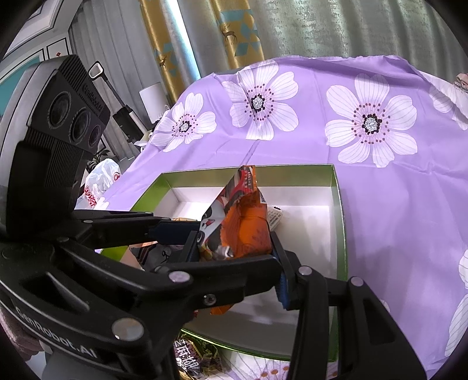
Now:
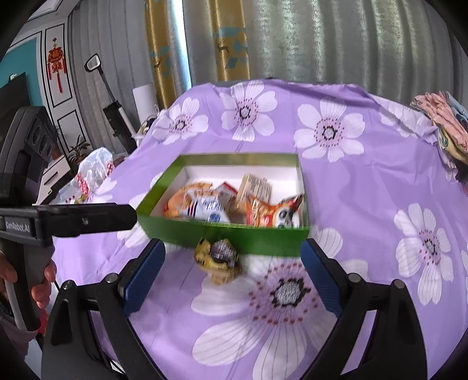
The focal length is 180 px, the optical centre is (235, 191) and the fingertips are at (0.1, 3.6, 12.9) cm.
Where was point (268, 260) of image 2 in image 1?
[264, 360]
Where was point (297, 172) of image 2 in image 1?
[332, 193]
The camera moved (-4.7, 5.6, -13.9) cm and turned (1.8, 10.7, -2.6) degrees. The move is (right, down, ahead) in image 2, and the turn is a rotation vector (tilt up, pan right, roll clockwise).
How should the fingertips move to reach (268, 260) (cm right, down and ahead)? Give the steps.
Match in image 1: (264, 360)
Lens distortion: too large to triangulate
Depth by eye ~ 24.7 cm
Right of the camera ~ 4.8 cm
Down from the camera ~ 10.2 cm
From the fingertips = (right, down, depth) - fingertips = (4.8, 10.2, 24.7) - (0.1, 3.6, 12.9) = (4.7, 6.6, 11.8) cm
Between the fingers? no
